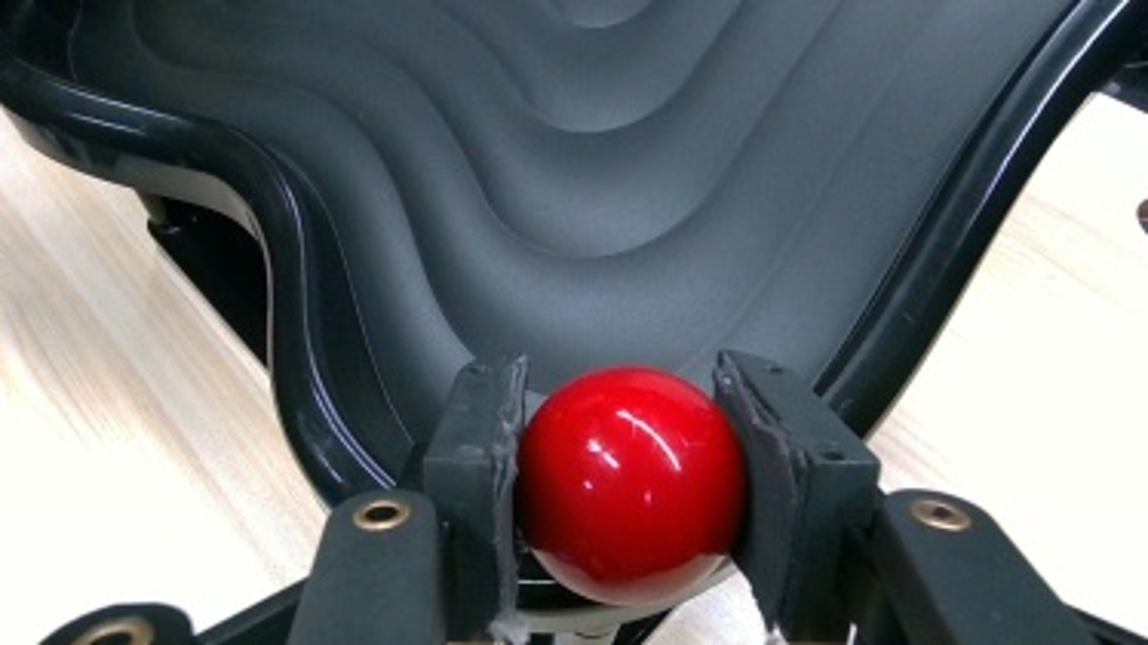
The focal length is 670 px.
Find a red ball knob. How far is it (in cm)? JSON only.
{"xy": [630, 480], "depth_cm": 8.1}
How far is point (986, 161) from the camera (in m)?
0.132
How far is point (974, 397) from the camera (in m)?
0.267
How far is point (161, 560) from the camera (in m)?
0.219
